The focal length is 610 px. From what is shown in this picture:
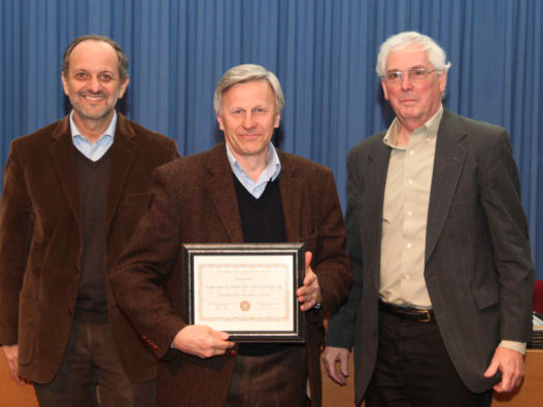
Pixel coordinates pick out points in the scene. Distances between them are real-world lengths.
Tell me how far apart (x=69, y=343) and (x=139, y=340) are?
28 cm

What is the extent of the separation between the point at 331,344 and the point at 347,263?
55 centimetres

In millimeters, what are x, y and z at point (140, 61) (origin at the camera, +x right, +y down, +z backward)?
(-922, -1002, -4324)

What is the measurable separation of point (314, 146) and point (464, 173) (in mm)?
2306

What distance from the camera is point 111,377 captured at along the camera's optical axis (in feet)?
8.04

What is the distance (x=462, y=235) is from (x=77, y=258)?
4.74 ft

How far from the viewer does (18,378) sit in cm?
261

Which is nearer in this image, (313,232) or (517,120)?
(313,232)

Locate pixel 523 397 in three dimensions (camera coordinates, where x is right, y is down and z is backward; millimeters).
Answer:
(1229, 943, -2995)

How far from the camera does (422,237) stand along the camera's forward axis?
7.40ft

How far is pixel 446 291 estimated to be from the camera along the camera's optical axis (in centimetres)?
219

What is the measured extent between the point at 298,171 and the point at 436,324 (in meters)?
0.75

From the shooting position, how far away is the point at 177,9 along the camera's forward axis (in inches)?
170

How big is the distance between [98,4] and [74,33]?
264 mm

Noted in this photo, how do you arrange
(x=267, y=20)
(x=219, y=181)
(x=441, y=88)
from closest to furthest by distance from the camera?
1. (x=219, y=181)
2. (x=441, y=88)
3. (x=267, y=20)

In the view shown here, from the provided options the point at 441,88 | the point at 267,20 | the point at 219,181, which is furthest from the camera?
the point at 267,20

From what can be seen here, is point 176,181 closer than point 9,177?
Yes

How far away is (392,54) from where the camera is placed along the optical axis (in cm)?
237

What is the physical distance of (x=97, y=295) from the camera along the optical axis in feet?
7.87

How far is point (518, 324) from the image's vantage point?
213 cm

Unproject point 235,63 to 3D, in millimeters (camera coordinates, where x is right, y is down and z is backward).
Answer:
(-257, -1000, -4382)

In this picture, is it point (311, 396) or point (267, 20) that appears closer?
point (311, 396)

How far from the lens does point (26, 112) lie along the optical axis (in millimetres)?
4337
